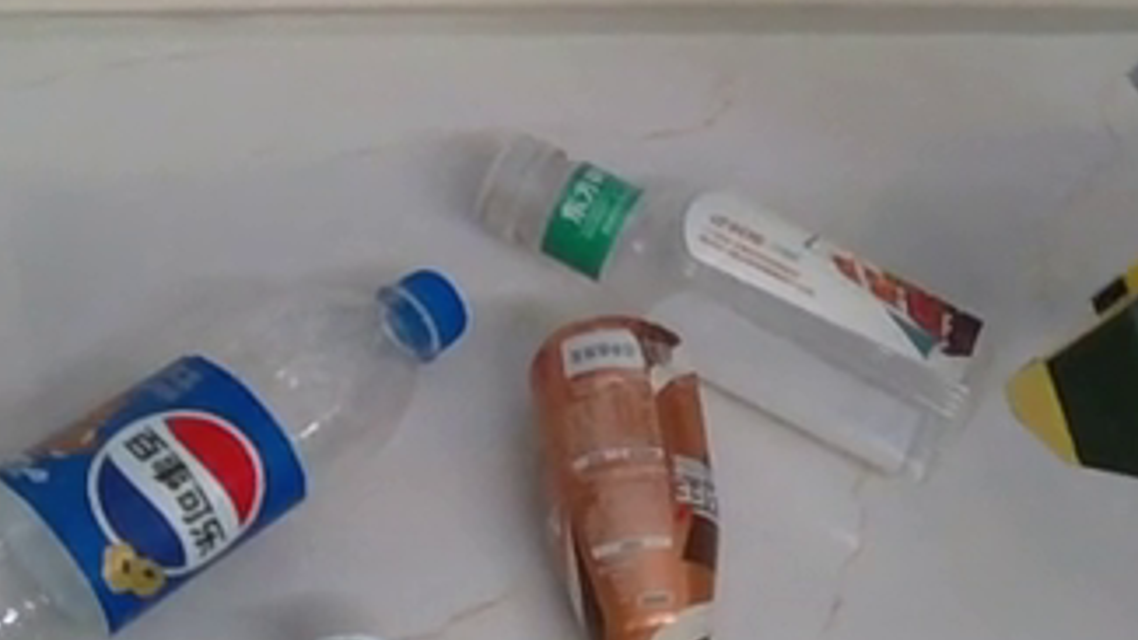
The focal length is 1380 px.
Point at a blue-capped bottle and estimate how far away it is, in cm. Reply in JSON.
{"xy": [19, 561], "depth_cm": 38.7}
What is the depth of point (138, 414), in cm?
42.3
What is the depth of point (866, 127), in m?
0.668
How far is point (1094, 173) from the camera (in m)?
0.694
